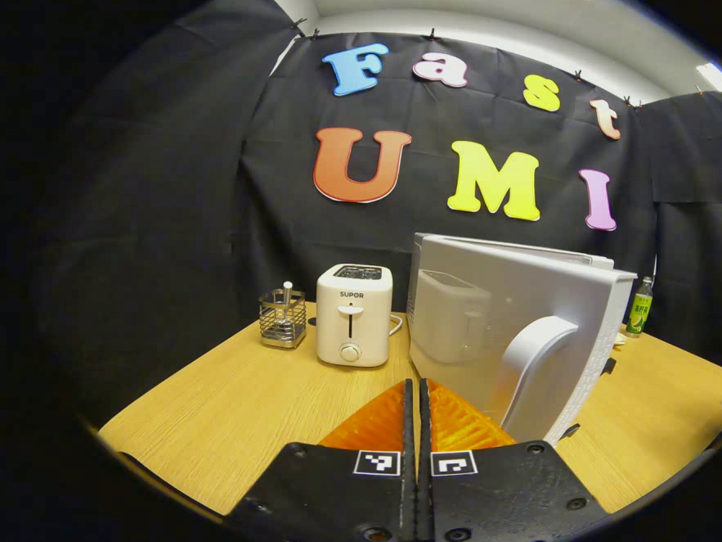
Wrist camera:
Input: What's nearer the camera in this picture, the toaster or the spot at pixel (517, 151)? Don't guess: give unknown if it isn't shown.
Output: Out of the toaster and the spot at pixel (517, 151), closest to the camera is the toaster.
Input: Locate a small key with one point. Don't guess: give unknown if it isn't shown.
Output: unknown
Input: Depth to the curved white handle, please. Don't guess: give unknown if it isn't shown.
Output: The distance from the camera to the curved white handle is 107mm.
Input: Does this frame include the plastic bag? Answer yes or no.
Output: no
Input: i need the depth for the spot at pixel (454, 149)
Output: The spot at pixel (454, 149) has a depth from the camera of 755mm.
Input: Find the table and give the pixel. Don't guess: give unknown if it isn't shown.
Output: (245, 397)
